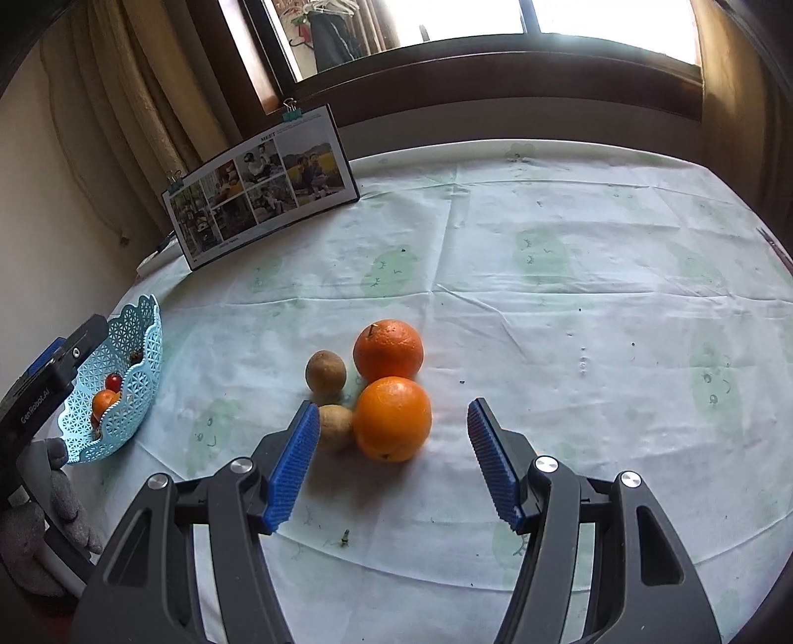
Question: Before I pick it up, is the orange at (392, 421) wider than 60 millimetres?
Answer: no

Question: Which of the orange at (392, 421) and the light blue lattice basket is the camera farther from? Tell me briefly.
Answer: Probably the light blue lattice basket.

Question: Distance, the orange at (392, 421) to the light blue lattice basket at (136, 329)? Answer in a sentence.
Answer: My estimate is 357 millimetres.

